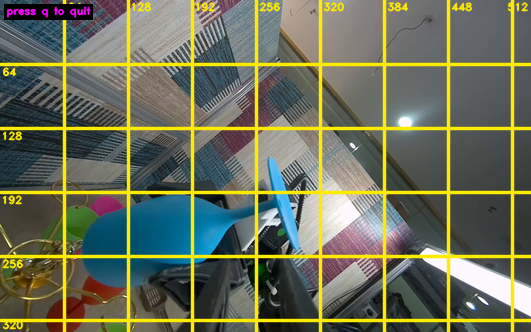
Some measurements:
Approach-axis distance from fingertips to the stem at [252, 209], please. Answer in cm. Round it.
about 6 centimeters
